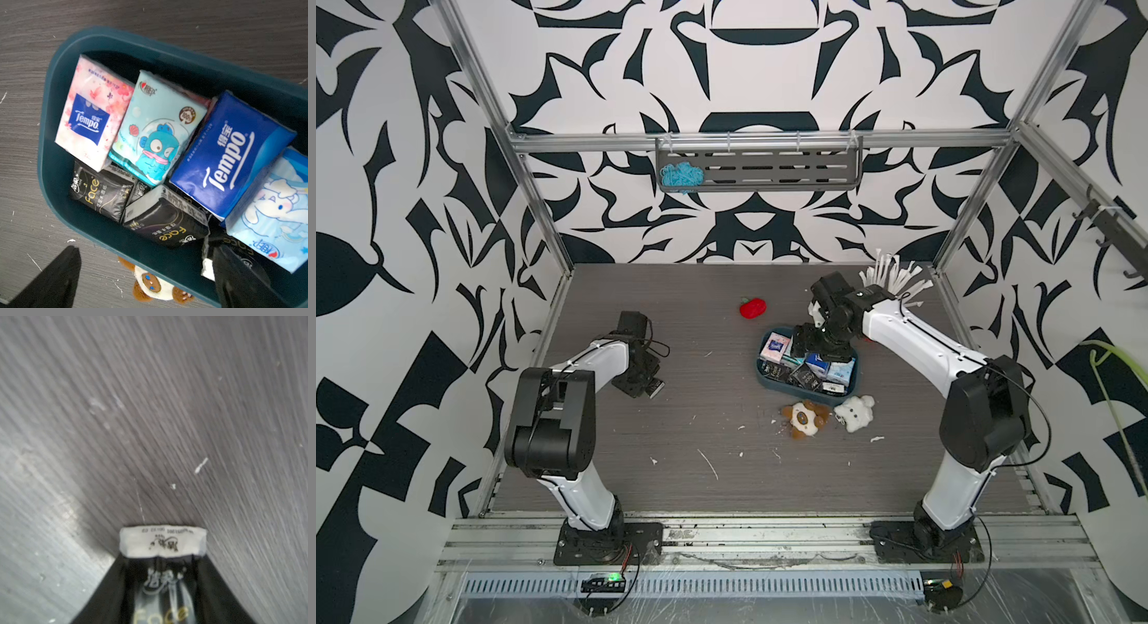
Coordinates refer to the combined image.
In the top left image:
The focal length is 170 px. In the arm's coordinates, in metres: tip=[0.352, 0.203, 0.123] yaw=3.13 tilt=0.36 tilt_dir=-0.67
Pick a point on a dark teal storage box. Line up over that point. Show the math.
Dark teal storage box: pixel (51, 88)
Going straight down, the gripper lands at: (168, 210)
Error right in the image ≈ -0.095 m
Error up in the image ≈ 0.086 m
Image right, in the arm's axes = (cos(yaw), sin(yaw)) = (cos(3.13), sin(3.13)) = (-1.000, 0.012)
Image up, in the arm's axes = (-sin(yaw), cos(yaw)) = (-0.012, -1.000)
Move = error right × image right + error up × image up = -0.095 × (-1.000, 0.012) + 0.086 × (-0.012, -1.000) = (0.094, -0.087) m
Goal = tip + move = (0.352, 0.203) + (0.094, -0.087) = (0.446, 0.116) m
Distance to move = √(0.094² + (-0.087)²) = 0.128 m
Lined up before moving (within 0.02 m)? 0.128 ≥ 0.02, so no
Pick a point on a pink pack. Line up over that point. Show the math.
Pink pack: pixel (93, 112)
Going straight down, the gripper lands at: (168, 210)
Error right in the image ≈ -0.061 m
Error up in the image ≈ 0.069 m
Image right, in the arm's axes = (cos(yaw), sin(yaw)) = (cos(3.13), sin(3.13)) = (-1.000, 0.012)
Image up, in the arm's axes = (-sin(yaw), cos(yaw)) = (-0.012, -1.000)
Move = error right × image right + error up × image up = -0.061 × (-1.000, 0.012) + 0.069 × (-0.012, -1.000) = (0.060, -0.070) m
Goal = tip + move = (0.352, 0.203) + (0.060, -0.070) = (0.412, 0.133) m
Distance to move = √(0.060² + (-0.070)²) = 0.092 m
Lined up before moving (within 0.02 m)? 0.092 ≥ 0.02, so no
